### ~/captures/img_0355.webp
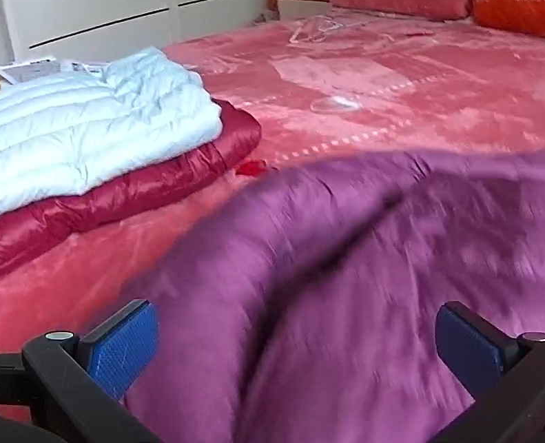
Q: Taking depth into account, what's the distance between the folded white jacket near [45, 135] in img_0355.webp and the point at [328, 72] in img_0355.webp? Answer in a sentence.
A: The segment joining the folded white jacket near [45, 135] in img_0355.webp and the point at [328, 72] in img_0355.webp has a length of 64.2 cm.
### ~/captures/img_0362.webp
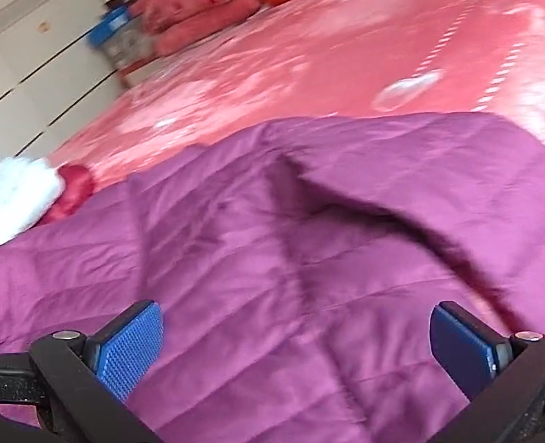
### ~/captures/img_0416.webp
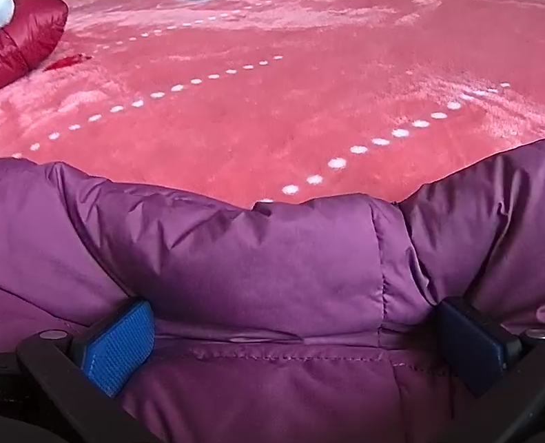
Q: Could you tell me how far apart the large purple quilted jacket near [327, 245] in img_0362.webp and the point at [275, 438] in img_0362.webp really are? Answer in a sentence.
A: distance from the large purple quilted jacket near [327, 245] in img_0362.webp to the point at [275, 438] in img_0362.webp is roughly 14.8 cm
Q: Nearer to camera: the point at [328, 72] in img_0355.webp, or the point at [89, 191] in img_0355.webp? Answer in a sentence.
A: Between the point at [328, 72] in img_0355.webp and the point at [89, 191] in img_0355.webp, the one that comes first in depth is the point at [89, 191] in img_0355.webp.
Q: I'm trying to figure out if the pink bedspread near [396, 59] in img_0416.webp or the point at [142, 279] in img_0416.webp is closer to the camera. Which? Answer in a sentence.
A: Looking at the pink bedspread near [396, 59] in img_0416.webp and the point at [142, 279] in img_0416.webp, the camera sits closer to the point at [142, 279] in img_0416.webp.
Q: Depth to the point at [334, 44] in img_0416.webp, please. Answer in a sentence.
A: The camera is separated from the point at [334, 44] in img_0416.webp by 41.3 cm.
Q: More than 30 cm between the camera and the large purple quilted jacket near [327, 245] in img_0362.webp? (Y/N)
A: Y
